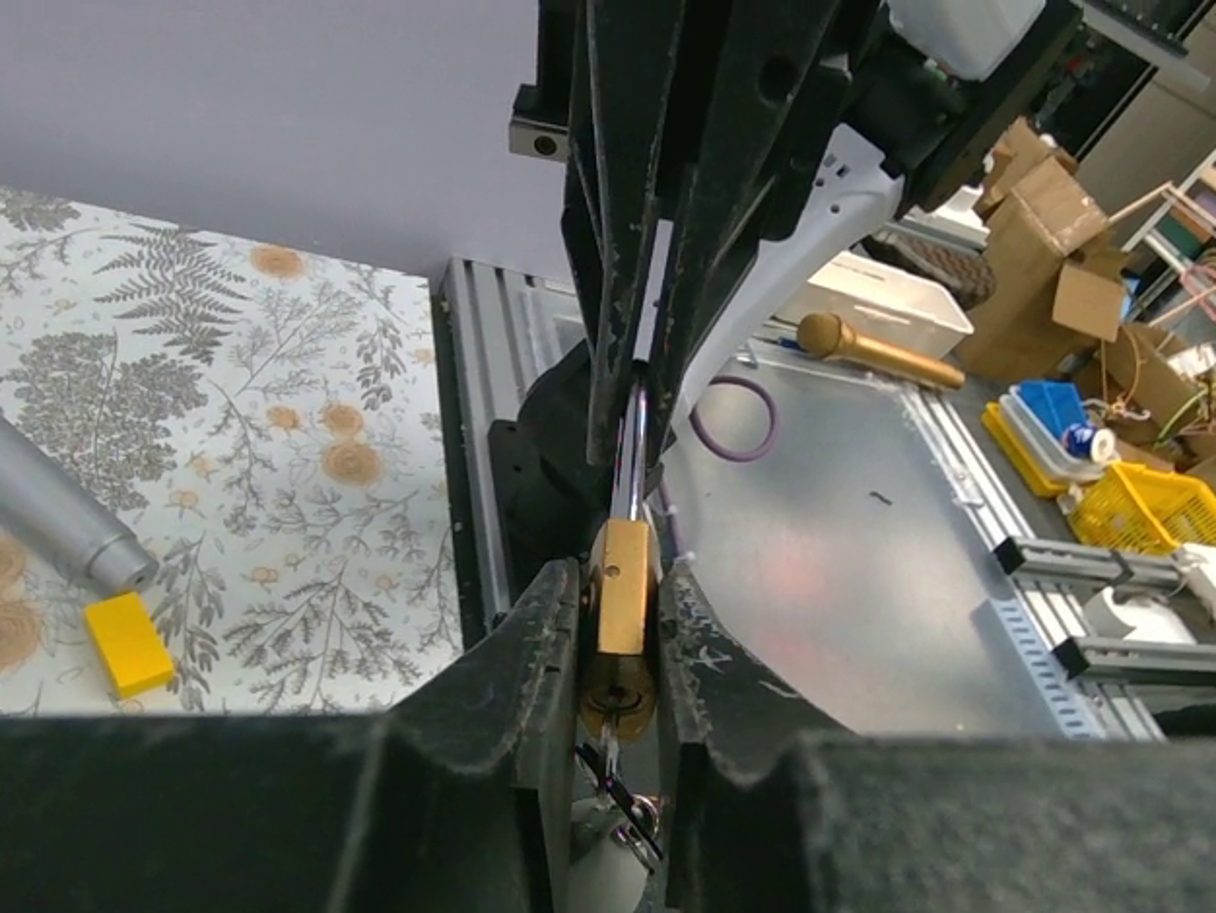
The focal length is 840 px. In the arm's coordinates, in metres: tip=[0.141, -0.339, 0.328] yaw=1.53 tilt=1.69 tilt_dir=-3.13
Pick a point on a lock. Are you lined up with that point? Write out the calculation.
Lock: pixel (622, 593)
Spot straight below the gripper: (615, 580)
Gap right in the image: about -0.004 m
Gap up in the image: about -0.014 m
Image right, in the arm's axes = (cos(yaw), sin(yaw)) = (cos(1.53), sin(1.53)) = (0.041, 0.999)
Image up, in the arm's axes = (-sin(yaw), cos(yaw)) = (-0.999, 0.041)
Move = gap right * image right + gap up * image up = -0.004 * (0.041, 0.999) + (-0.014) * (-0.999, 0.041) = (0.014, -0.005) m
Goal = tip + move = (0.141, -0.339) + (0.014, -0.005) = (0.155, -0.344) m
Length of the move = sqrt(0.014^2 + (-0.005)^2) = 0.015 m
Lined up (within 0.02 m)? 0.015 < 0.02, so yes
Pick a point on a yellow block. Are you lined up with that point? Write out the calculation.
Yellow block: pixel (127, 642)
Spot straight below the gripper: (615, 580)
Gap right in the image: about -0.141 m
Gap up in the image: about 0.147 m, ignoring height (the point only appears below the landing spot because of the viewpoint)
Image right, in the arm's axes = (cos(yaw), sin(yaw)) = (cos(1.53), sin(1.53)) = (0.041, 0.999)
Image up, in the arm's axes = (-sin(yaw), cos(yaw)) = (-0.999, 0.041)
Move = gap right * image right + gap up * image up = -0.141 * (0.041, 0.999) + 0.147 * (-0.999, 0.041) = (-0.153, -0.135) m
Goal = tip + move = (0.141, -0.339) + (-0.153, -0.135) = (-0.012, -0.474) m
Length of the move = sqrt((-0.153)^2 + (-0.135)^2) = 0.204 m
Lined up (within 0.02 m)? 0.204 >= 0.02, so no
